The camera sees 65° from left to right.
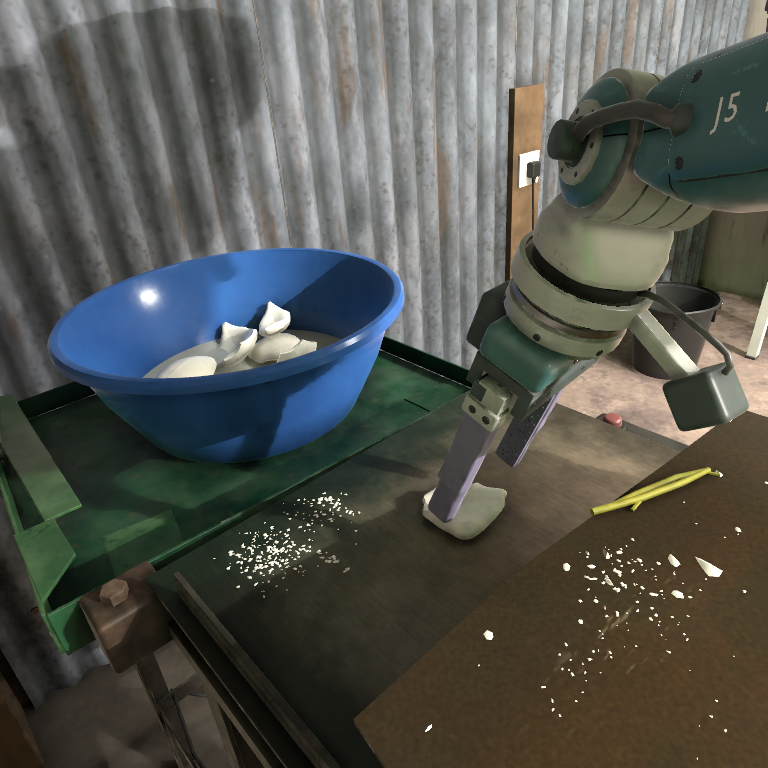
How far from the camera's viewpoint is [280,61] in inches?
43.10

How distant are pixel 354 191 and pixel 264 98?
0.28m

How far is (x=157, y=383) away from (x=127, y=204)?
0.63m

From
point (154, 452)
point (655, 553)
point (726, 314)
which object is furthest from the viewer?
point (726, 314)

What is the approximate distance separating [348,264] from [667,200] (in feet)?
1.75

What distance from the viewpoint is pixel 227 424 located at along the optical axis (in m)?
0.54

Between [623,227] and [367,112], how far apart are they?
1.13 m

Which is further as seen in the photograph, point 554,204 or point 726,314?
point 726,314

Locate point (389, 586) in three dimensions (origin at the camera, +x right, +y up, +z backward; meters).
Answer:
(0.004, -0.132, -0.395)

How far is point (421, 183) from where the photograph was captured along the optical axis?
143.0 centimetres

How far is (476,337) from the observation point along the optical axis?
34.6 cm

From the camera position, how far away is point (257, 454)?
23.23 inches

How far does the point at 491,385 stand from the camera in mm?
315

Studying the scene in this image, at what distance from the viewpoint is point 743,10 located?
220.6cm

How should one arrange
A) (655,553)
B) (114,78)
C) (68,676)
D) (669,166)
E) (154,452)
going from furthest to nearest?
(68,676) → (114,78) → (154,452) → (655,553) → (669,166)

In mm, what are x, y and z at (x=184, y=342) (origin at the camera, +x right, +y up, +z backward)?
(-253, 53, -768)

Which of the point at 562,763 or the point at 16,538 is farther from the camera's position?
the point at 16,538

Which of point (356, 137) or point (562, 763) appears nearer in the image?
point (562, 763)

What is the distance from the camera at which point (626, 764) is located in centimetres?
21.9

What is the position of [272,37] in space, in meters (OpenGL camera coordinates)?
(-0.198, 0.614, -1.075)

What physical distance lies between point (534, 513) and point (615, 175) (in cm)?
27.2

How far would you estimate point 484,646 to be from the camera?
26.5cm

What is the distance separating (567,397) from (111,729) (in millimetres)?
1549
